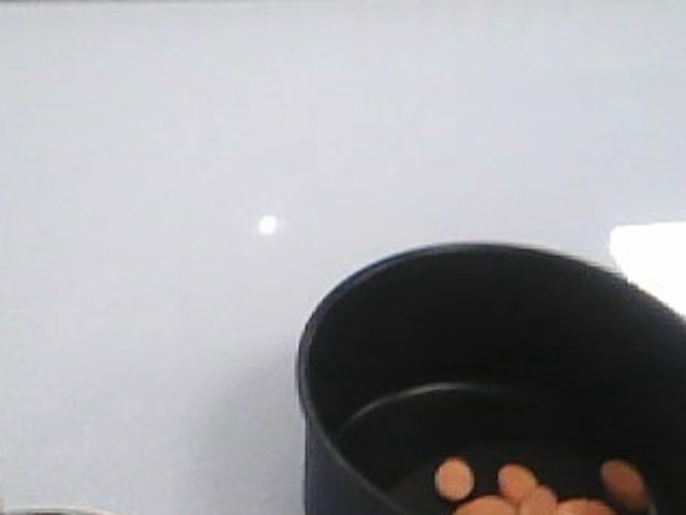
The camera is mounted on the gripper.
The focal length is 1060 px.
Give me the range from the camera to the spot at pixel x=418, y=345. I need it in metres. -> It's 0.484 m away.
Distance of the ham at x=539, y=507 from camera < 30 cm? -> No.
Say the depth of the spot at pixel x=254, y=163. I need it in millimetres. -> It's roughly 658 mm from the lens.
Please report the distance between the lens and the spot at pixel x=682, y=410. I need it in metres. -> Close to 0.420 m.
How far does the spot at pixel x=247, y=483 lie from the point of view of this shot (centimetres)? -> The spot at pixel x=247, y=483 sits about 45.8 cm away.
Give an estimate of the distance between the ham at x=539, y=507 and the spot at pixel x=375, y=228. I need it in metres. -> approx 0.219 m
